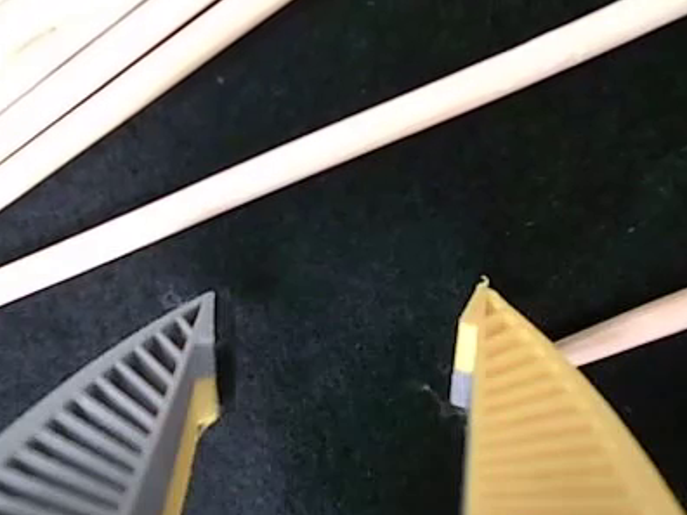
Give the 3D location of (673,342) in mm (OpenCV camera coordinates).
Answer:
(53, 13, 136)

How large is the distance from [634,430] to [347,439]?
0.158 ft

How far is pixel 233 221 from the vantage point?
0.13 m

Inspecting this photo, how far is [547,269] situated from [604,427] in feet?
0.12

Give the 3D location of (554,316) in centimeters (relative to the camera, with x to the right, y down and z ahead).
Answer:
(3.4, 0.9, 13.4)

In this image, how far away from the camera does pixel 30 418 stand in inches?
3.73

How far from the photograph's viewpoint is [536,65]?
115 millimetres

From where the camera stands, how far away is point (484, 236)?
0.13 metres

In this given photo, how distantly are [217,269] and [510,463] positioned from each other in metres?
0.06

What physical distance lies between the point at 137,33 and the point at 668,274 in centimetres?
9.1

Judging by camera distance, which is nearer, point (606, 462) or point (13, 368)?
point (606, 462)

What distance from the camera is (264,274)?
0.13 meters

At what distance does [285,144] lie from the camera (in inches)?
4.77

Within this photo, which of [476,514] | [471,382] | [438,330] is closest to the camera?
[476,514]

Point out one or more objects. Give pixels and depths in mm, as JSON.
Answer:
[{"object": "single chopstick", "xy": [425, 110], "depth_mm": 117}]

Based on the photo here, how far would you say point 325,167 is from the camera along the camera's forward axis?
0.397ft

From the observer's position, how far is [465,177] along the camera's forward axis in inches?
4.88
